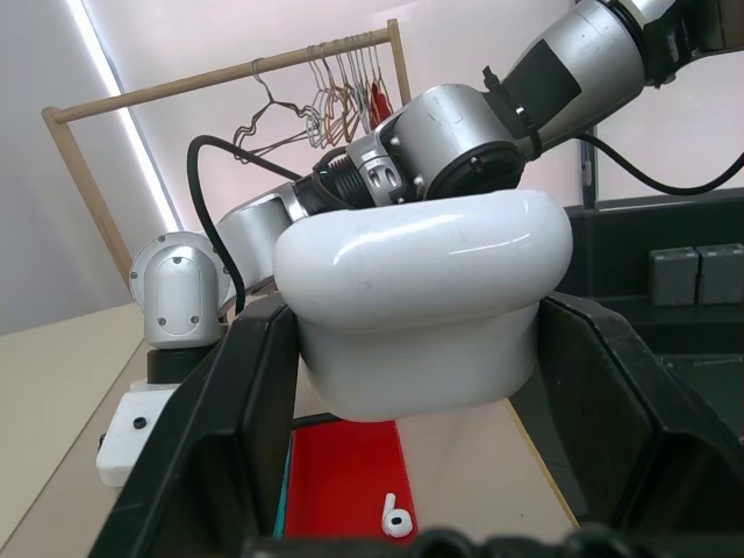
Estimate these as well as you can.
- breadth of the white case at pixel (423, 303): 48 millimetres
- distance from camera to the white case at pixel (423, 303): 79 millimetres
